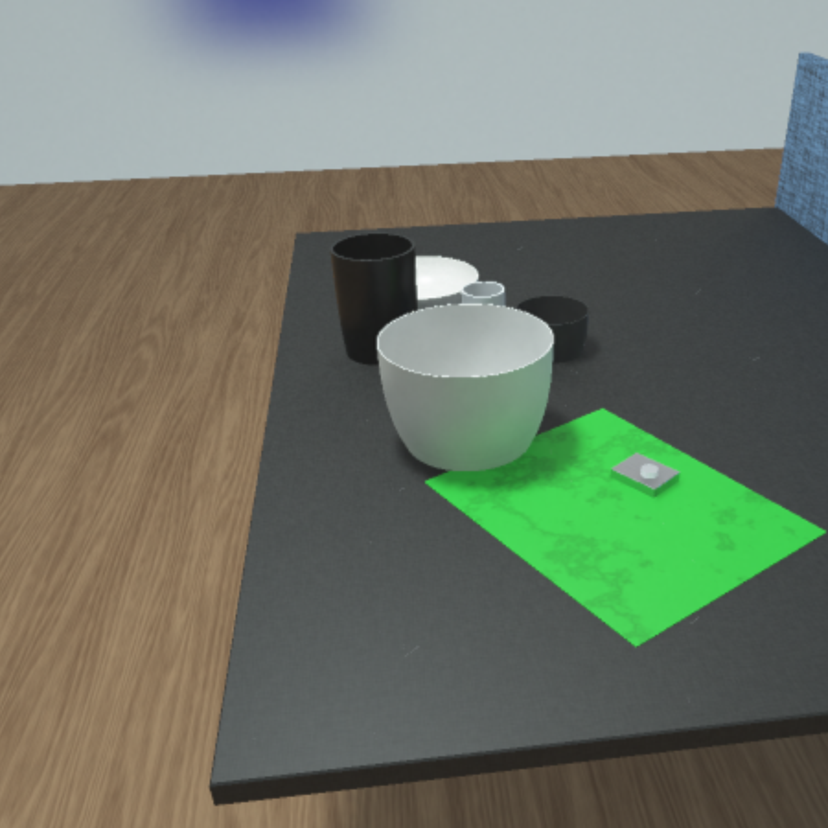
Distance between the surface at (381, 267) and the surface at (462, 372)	7.9 inches
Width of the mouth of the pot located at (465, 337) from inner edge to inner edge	8.6 inches
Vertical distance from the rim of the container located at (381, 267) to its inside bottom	6.5 inches
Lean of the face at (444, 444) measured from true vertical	14 deg
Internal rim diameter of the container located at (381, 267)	4.6 inches
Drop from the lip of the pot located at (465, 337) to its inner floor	5.5 inches
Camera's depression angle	29 deg
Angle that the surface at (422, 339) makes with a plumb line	3 deg
